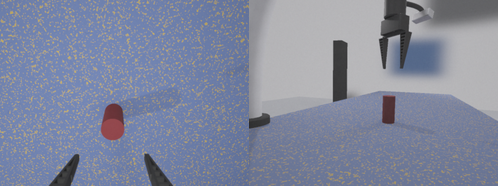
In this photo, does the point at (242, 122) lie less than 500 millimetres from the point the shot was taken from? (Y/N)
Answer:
Y
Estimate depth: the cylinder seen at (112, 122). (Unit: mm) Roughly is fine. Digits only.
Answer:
248
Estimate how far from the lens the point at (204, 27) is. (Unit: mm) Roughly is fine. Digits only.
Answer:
295
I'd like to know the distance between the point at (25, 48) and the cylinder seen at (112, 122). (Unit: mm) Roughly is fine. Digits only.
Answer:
209
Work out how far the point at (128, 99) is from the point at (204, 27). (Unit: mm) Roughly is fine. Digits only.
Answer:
189
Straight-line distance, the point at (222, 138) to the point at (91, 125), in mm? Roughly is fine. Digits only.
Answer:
276
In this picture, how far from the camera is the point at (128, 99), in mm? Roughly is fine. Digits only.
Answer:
321
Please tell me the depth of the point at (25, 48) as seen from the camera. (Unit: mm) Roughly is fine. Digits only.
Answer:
290
